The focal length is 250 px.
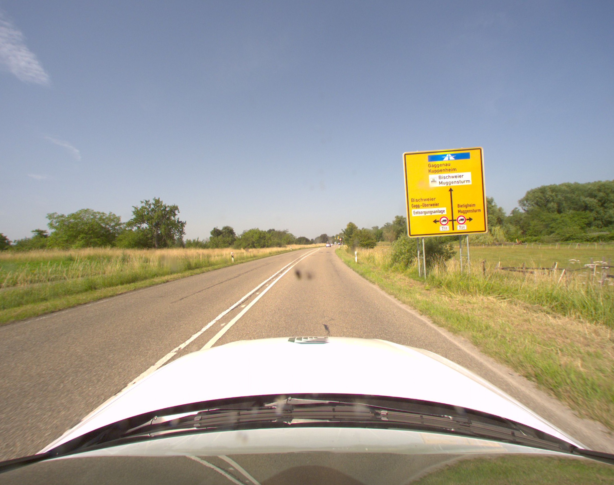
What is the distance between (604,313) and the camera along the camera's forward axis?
530 cm

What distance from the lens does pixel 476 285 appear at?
25.4 ft

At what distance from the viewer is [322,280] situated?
1084 centimetres

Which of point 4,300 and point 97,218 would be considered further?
point 97,218

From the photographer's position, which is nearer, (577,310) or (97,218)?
(577,310)

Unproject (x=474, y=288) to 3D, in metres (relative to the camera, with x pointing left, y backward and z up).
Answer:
(-5.20, -7.64, -1.40)

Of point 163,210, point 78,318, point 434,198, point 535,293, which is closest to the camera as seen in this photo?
point 78,318

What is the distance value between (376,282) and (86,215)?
169ft

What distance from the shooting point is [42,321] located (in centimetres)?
518

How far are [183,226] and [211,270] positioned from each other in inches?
1282

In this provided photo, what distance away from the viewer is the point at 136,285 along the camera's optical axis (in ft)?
30.8

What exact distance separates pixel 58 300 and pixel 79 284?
291 centimetres

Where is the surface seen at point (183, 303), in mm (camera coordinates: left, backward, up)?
(3365, -6704, -1658)

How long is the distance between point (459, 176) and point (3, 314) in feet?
46.8

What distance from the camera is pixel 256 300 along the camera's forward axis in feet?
22.5

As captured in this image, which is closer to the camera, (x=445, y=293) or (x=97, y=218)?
(x=445, y=293)

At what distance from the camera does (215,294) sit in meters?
7.84

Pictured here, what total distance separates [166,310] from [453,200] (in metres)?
10.6

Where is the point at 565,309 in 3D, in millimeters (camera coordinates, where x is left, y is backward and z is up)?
(-6114, -5867, -1562)

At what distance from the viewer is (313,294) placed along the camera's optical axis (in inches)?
306

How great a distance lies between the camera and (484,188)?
984 centimetres

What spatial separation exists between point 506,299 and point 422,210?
4.24 m

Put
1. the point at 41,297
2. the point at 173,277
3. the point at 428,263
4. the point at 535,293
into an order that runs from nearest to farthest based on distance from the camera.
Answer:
the point at 535,293, the point at 41,297, the point at 173,277, the point at 428,263
